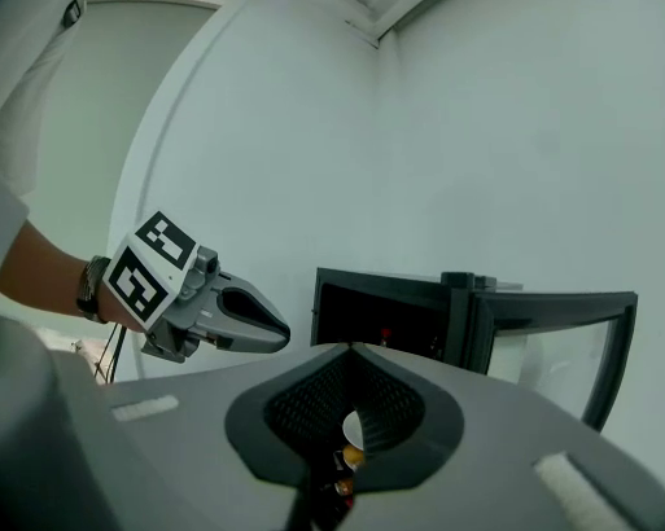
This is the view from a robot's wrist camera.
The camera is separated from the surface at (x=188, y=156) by 55 cm.
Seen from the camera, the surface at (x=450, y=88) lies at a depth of 55 cm.
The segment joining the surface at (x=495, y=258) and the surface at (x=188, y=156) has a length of 105 cm.
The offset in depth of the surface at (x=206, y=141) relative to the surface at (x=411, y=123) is -16 cm.
